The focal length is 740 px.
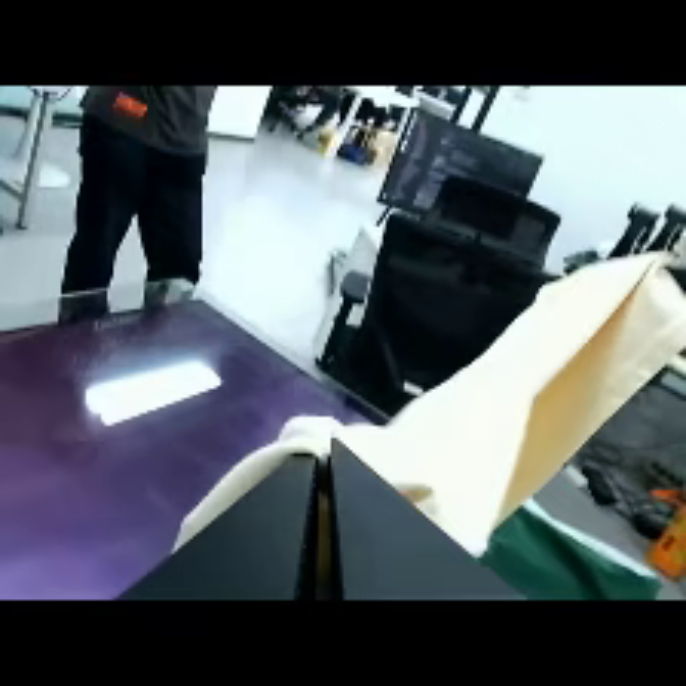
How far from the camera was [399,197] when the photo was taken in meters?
2.70

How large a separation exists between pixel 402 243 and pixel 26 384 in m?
1.09

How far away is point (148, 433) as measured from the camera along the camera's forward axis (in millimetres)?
1063

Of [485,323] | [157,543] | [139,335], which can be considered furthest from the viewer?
[485,323]

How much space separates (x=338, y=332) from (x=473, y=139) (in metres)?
0.89

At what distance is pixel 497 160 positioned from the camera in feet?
8.45

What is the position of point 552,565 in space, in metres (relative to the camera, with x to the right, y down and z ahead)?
(0.332, 0.300, 1.047)

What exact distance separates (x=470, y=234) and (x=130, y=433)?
1.11 meters

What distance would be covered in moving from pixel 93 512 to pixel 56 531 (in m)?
0.06

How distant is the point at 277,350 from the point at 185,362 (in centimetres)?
22.4

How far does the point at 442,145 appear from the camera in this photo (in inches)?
101.78

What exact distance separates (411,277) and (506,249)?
0.816 feet

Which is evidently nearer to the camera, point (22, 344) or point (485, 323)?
point (22, 344)

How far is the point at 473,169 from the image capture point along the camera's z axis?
2603mm

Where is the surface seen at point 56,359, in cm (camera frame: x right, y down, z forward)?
(-40.5, 0.8, 113.2)

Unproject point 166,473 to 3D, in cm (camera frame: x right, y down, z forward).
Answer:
(-20.8, 16.2, 100.2)

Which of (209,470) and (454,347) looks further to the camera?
(454,347)

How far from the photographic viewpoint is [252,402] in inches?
48.59

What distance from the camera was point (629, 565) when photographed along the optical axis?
1051mm

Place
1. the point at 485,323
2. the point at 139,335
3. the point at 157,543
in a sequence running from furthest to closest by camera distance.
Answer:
the point at 485,323 → the point at 139,335 → the point at 157,543

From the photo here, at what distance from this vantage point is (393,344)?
206.5 centimetres

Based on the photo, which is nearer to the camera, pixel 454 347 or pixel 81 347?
pixel 81 347

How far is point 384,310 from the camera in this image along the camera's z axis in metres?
2.02
